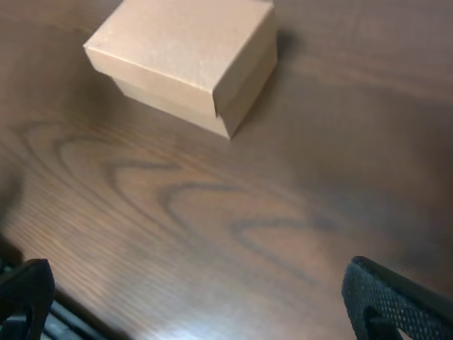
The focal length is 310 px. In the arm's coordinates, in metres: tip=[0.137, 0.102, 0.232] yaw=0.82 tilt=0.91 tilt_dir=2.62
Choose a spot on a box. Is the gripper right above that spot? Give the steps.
Box: pixel (185, 51)
Spot straight below the gripper: (265, 306)
Gap right in the picture ≈ -0.055 m
Gap up in the picture ≈ 0.251 m
Picture right, in the arm's axes = (cos(yaw), sin(yaw)) = (cos(0.82), sin(0.82)) = (0.682, 0.731)
Picture up, in the arm's axes = (-sin(yaw), cos(yaw)) = (-0.731, 0.682)
Move = gap right × picture right + gap up × picture up = -0.055 × (0.682, 0.731) + 0.251 × (-0.731, 0.682) = (-0.221, 0.131) m
Goal = tip + move = (0.137, 0.102) + (-0.221, 0.131) = (-0.084, 0.233) m
Length of the move = √((-0.221)² + 0.131²) = 0.257 m
Lined up (within 0.02 m)? 0.257 ≥ 0.02, so no
